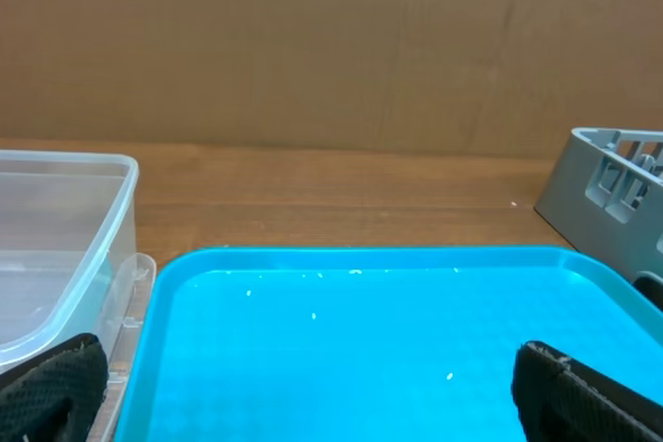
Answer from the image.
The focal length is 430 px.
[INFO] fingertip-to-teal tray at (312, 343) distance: 0.224 meters
